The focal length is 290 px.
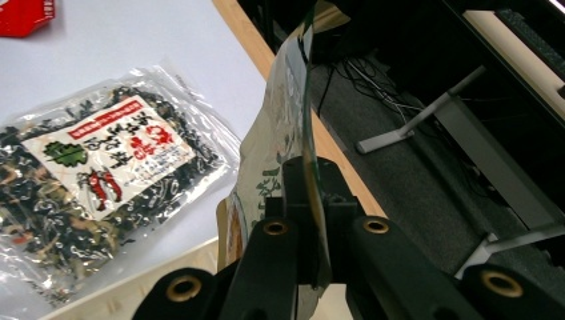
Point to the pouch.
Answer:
[280, 120]

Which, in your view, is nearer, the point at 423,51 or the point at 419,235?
the point at 419,235

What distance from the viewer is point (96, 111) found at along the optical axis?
30.8 cm

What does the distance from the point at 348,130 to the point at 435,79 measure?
764mm

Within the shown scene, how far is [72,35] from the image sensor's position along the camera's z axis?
0.364 meters

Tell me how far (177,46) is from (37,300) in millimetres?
351

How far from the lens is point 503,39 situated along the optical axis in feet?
3.139

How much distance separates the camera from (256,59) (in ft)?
1.645

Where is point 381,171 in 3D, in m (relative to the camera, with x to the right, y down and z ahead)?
(0.526, 0.059, 1.527)

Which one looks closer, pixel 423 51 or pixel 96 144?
pixel 96 144

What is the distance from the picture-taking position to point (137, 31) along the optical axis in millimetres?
412

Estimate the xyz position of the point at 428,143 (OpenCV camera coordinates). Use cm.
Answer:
(93.5, -10.8, 184.4)

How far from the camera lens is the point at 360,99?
5.856 ft

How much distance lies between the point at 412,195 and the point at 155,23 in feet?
4.804

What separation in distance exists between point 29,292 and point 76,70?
247mm

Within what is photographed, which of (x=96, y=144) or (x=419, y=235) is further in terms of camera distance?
(x=419, y=235)

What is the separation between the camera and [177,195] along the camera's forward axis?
0.994 feet

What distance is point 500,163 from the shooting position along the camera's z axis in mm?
1410
